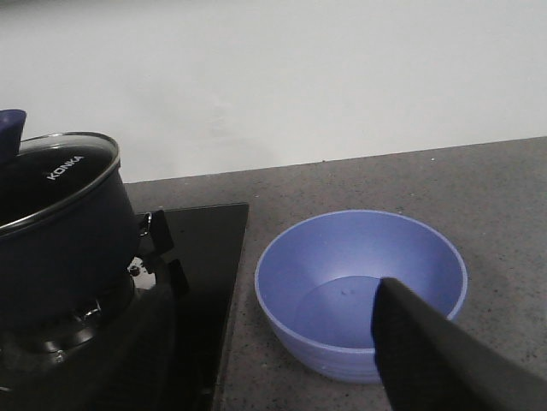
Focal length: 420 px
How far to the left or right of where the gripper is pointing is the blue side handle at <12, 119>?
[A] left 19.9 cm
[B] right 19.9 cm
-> A
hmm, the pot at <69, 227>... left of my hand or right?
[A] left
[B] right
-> A
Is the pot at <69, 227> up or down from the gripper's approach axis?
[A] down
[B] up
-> A
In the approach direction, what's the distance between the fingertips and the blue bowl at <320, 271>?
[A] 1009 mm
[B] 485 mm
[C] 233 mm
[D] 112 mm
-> C
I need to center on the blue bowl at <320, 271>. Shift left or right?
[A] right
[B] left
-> A
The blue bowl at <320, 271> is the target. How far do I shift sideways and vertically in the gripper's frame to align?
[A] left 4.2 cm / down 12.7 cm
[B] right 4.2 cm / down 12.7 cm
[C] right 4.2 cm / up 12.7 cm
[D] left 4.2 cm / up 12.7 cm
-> B
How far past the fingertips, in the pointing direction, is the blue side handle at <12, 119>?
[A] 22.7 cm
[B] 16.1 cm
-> A
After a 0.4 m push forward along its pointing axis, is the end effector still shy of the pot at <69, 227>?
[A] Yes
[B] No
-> B
